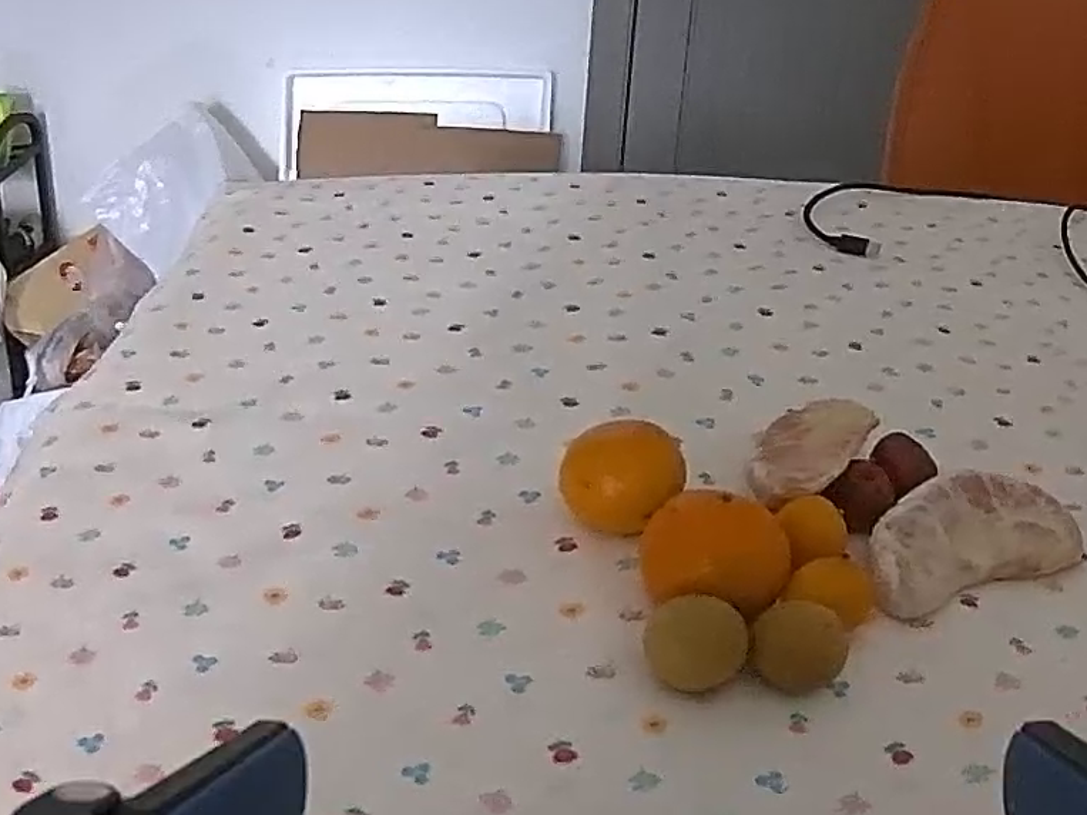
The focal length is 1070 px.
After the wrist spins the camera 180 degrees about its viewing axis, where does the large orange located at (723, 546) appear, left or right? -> left
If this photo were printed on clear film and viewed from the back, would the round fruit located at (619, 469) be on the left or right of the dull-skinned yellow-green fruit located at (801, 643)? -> right
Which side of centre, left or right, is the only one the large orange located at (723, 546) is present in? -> right
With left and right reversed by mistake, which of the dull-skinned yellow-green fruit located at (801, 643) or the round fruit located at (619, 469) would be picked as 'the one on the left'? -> the dull-skinned yellow-green fruit
